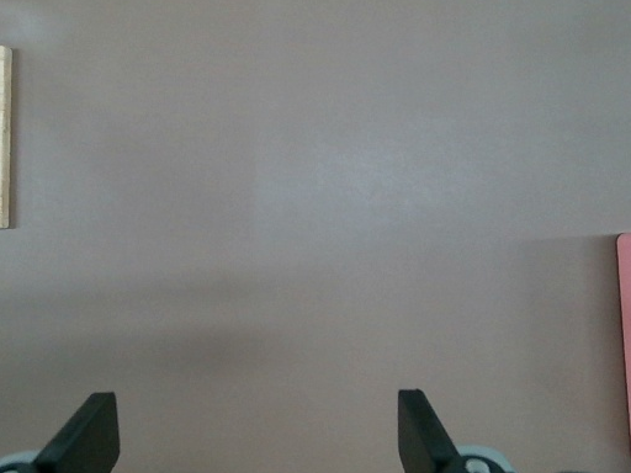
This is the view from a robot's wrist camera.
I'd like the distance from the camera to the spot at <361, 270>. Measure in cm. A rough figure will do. 63 cm
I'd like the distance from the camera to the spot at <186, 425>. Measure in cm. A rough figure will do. 63 cm
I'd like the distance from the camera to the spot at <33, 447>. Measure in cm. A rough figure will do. 62 cm
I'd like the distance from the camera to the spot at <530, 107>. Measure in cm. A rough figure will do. 64 cm
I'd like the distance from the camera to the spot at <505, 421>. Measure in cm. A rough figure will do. 64 cm
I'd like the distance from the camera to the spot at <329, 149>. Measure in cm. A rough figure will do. 63 cm
